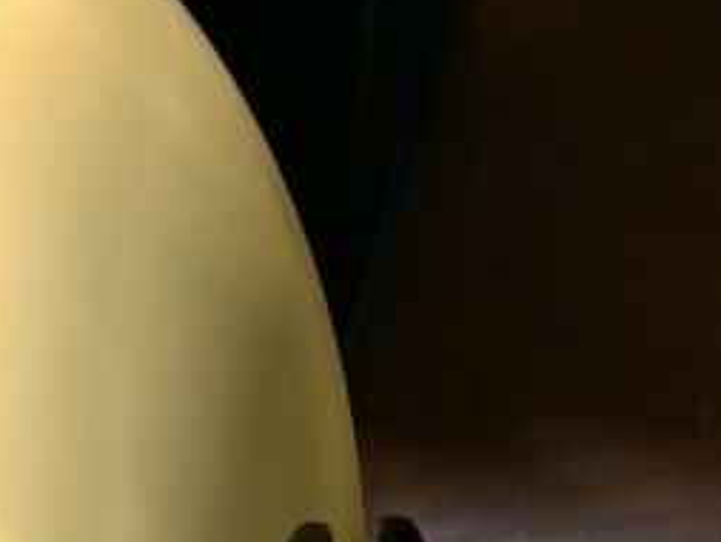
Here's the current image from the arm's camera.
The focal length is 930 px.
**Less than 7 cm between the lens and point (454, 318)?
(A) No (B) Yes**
(A) No

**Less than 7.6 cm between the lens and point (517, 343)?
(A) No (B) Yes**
(A) No

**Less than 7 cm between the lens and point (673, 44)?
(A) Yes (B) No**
(B) No

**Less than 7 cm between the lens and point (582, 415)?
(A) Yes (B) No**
(B) No

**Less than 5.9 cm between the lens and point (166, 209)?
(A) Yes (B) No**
(B) No

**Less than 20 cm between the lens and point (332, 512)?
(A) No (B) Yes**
(B) Yes

